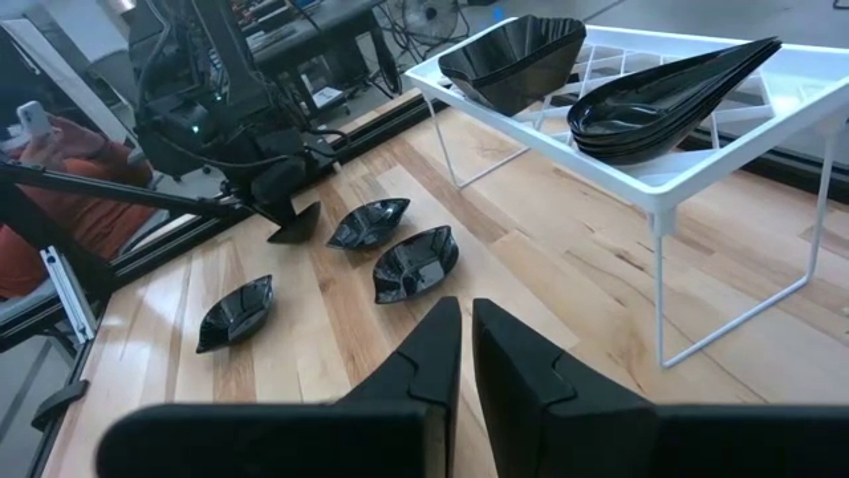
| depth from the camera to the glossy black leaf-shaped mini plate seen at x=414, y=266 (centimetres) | 42 |
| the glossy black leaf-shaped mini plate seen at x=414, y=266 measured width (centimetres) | 9 |
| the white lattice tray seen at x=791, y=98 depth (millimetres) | 217 |
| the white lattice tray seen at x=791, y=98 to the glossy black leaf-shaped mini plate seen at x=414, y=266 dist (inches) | 12 |
